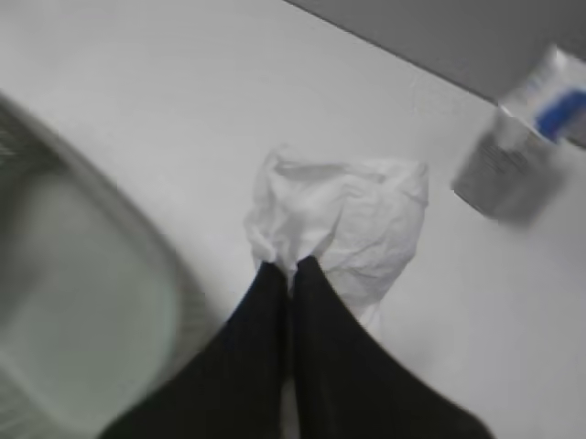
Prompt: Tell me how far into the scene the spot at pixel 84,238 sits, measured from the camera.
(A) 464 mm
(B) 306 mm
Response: (B) 306 mm

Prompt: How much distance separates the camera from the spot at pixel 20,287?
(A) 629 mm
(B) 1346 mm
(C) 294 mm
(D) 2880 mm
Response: (C) 294 mm

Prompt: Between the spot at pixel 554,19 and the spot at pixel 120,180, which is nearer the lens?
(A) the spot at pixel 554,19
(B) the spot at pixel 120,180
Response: (A) the spot at pixel 554,19

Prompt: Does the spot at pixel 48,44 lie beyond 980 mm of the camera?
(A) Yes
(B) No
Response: (B) No

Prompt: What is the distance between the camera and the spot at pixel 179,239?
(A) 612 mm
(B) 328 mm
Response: (B) 328 mm

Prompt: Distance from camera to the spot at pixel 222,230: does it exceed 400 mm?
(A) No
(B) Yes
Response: (A) No

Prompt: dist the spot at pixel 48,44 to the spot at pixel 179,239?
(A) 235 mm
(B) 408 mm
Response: (A) 235 mm

